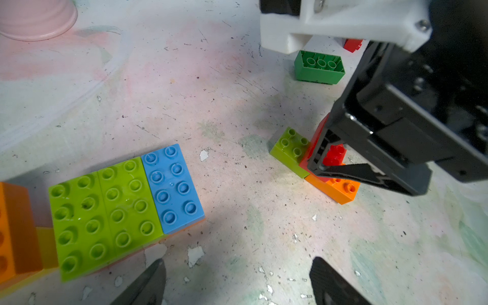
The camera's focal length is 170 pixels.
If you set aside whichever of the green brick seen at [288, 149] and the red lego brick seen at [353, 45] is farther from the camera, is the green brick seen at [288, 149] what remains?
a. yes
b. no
a. yes
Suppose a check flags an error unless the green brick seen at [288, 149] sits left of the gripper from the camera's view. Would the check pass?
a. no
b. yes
a. no
